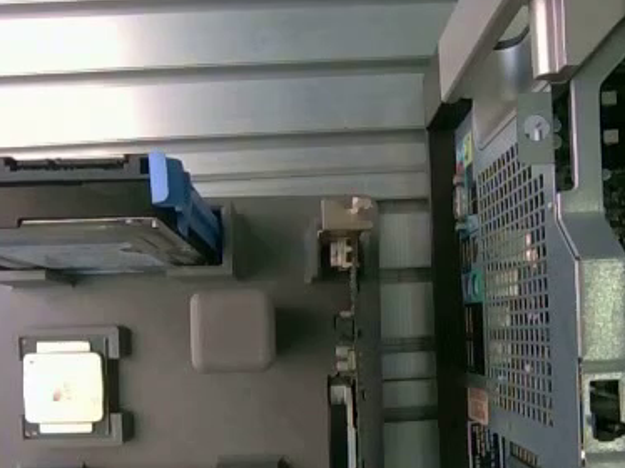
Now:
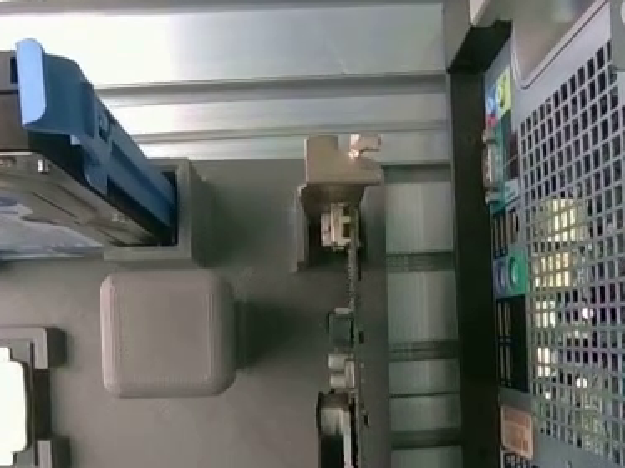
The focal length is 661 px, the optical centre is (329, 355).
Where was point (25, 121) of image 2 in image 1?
[154, 201]
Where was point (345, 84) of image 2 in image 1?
[347, 136]
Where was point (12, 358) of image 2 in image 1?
[92, 350]
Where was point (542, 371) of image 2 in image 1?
[494, 359]
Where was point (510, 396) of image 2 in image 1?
[474, 379]
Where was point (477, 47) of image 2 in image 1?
[448, 114]
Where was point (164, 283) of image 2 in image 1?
[233, 298]
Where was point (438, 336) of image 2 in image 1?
[420, 333]
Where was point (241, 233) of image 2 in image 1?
[267, 253]
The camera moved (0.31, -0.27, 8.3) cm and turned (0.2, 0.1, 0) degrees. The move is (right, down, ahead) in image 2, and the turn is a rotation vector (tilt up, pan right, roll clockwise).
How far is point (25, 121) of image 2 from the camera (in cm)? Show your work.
Match in image 1: (154, 201)
Lens distortion: small
Without the rotation = (154, 201) rotated by (-0.2, -0.1, 0) degrees = (153, 203)
Shift in x = 153 - 25 = 128 px
Pixels from centre = 153 - 329 = -176 px
Depth = (focal length × move right - pixels from centre × move ahead) / shift = (661 × 0.31 - (-176) × 8.3) / 128 = (204.91 - (-1460.8)) / 128 = 1665.71 / 128 = 13.0 cm
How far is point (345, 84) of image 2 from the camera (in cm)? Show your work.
Match in image 1: (347, 136)
Lens distortion: small
Without the rotation = (347, 136) rotated by (-0.2, -0.1, 0) degrees = (346, 139)
Shift in y = 139 - 84 = 55 px
Pixels from centre = 139 - 355 = -216 px
Depth = (focal length × move down - pixels from centre × move ahead) / shift = (661 × (-0.27) - (-216) × 8.3) / 55 = (-178.47 - (-1792.8)) / 55 = 1614.33 / 55 = 29.4 cm
